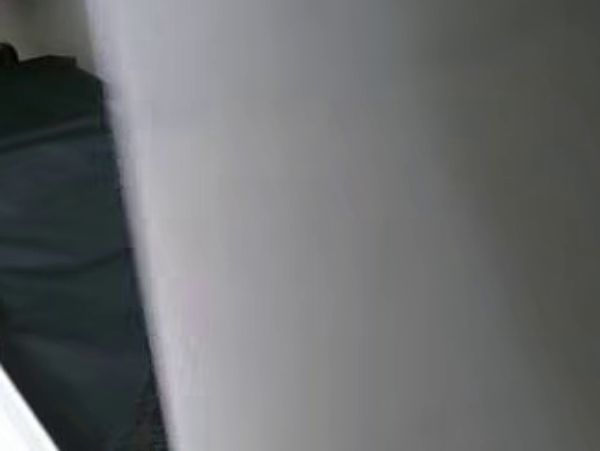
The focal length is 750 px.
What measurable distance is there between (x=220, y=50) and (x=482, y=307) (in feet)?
0.072

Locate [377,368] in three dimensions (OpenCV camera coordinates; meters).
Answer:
(0.005, 0.009, 0.048)

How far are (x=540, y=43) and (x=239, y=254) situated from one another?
0.022 metres

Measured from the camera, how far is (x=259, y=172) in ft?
0.153

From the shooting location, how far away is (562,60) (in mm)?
40

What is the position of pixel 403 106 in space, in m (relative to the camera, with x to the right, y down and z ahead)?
(0.006, -0.007, 0.042)

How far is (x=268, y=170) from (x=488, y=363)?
18mm

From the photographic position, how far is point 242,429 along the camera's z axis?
0.054 meters

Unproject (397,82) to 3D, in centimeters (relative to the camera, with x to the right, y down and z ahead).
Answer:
(0.5, -0.8, 4.2)

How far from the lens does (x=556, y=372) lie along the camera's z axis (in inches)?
1.81

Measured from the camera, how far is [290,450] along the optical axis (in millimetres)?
52

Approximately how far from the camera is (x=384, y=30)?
4.2 centimetres

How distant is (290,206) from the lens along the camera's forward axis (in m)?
0.046

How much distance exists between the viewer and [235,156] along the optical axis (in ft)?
0.154

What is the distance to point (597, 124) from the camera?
0.134 ft

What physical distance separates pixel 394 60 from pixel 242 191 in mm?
13

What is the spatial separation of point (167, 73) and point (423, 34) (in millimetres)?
17
